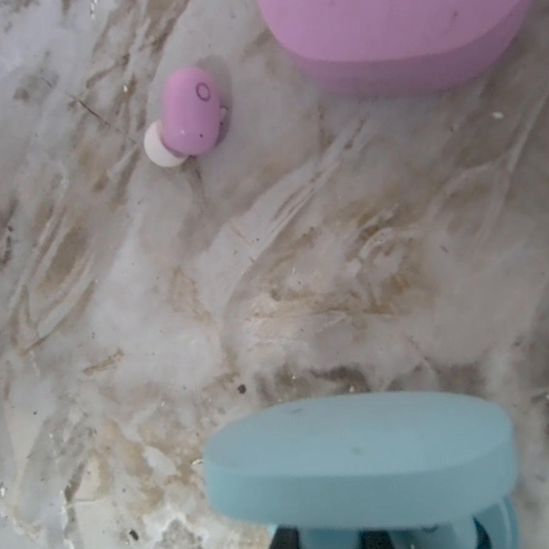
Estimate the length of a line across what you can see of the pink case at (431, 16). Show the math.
Physical span: about 5.4 cm
Edge pixels: (263, 16), (524, 16)
Apparent span = 524 - 263 = 261 px
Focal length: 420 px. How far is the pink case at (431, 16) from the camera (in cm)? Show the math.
Distance = focal length * physical span / apparent span = 420 * 5.4 / 261 = 8.7 cm
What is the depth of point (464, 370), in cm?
10.7
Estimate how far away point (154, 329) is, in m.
0.134
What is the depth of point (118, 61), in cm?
13.3
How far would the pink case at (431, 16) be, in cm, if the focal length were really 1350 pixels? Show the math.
Distance = focal length * physical span / apparent span = 1350 * 5.4 / 261 = 27.9 cm
